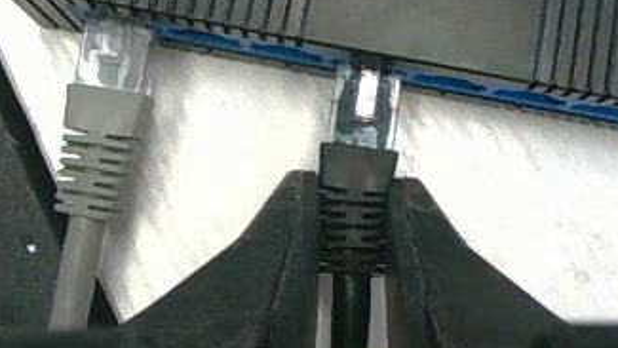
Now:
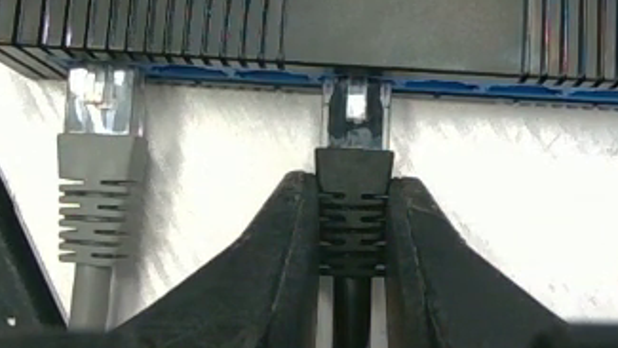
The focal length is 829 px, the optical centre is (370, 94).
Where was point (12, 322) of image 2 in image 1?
[32, 249]
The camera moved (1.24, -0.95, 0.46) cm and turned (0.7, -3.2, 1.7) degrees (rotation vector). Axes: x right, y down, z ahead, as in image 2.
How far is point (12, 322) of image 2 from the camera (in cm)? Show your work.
Same point in image 1: (32, 249)
Lens distortion: small
Corrected for the turn = (32, 249) rotated by (-0.7, 3.2, -1.7) degrees = (89, 265)
Disparity in x = 89 - 12 = 77 px
Pixels from centre = 89 - 370 = -281 px
Depth = (focal length * move right - pixels from centre * move ahead) / disparity = (829 * 1.24 - (-281) * 0.46) / 77 = (1027.96 - (-129.26)) / 77 = 1157.22 / 77 = 15.0 cm
